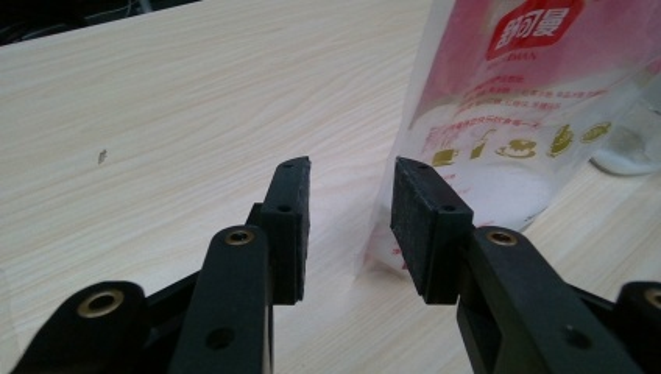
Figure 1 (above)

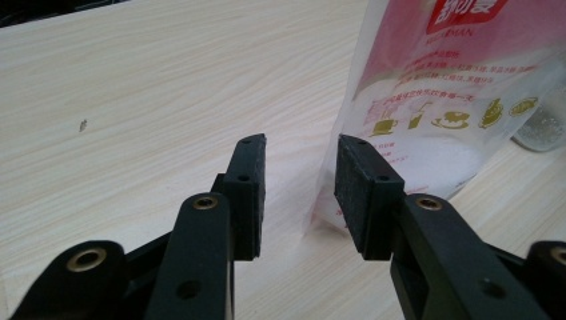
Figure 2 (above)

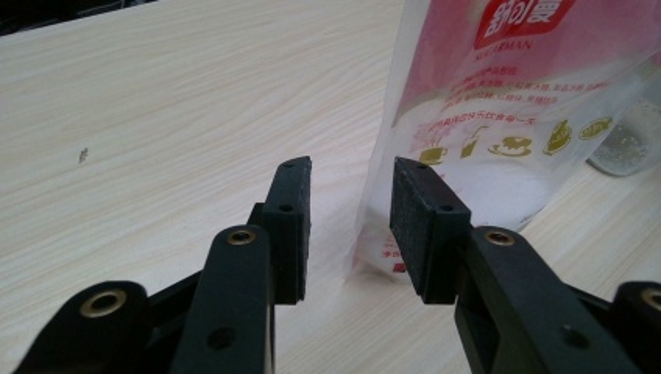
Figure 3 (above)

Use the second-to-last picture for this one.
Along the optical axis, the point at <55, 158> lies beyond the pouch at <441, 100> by 124 millimeters.
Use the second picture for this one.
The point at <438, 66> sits 112 millimeters from the camera.
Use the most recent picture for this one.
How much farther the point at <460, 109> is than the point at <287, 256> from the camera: 35 millimeters.
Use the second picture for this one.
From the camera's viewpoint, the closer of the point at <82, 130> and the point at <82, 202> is the point at <82, 202>.
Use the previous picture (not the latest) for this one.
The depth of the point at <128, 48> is 345 millimeters.
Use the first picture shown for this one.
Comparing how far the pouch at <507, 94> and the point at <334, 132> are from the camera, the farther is the point at <334, 132>.
